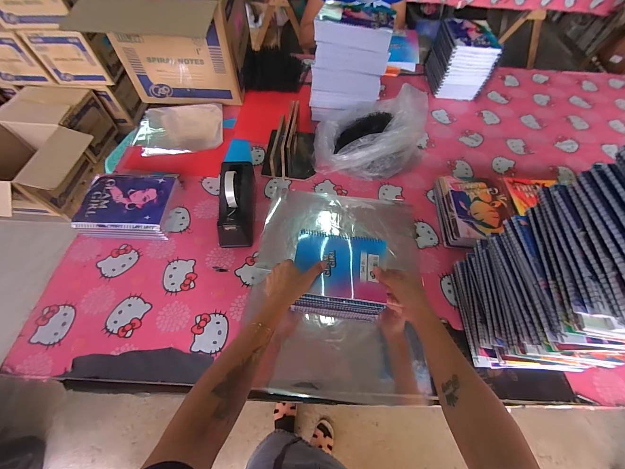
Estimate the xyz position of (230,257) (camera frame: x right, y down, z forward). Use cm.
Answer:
(-19.8, 5.6, 64.8)

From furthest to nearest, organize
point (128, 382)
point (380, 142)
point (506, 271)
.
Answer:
point (380, 142) → point (128, 382) → point (506, 271)

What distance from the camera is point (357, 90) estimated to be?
2.642 ft

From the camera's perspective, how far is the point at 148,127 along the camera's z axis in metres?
0.880

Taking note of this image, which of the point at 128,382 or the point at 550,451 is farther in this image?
the point at 550,451

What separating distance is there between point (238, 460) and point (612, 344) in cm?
134.3

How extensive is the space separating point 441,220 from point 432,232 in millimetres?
43

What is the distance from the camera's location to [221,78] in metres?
0.867

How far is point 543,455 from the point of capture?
1.255m

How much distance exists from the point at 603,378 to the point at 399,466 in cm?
99.0

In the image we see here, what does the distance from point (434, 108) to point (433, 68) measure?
15.6 cm

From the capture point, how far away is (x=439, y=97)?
1033mm

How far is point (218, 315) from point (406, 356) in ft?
1.386

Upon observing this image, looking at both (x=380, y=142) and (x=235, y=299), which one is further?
(x=380, y=142)

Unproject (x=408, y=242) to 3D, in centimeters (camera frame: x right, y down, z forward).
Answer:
(24.4, 2.1, 68.8)

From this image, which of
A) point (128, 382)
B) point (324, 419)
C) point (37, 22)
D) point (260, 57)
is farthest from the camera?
point (37, 22)

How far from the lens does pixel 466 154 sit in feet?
2.875

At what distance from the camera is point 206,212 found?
0.720 metres

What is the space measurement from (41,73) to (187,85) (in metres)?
1.802

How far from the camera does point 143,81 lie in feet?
2.955

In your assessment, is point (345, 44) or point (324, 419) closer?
point (345, 44)

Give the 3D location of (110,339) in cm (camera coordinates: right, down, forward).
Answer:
(-40.7, 21.2, 54.3)

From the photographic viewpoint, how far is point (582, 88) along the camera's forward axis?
3.741 feet
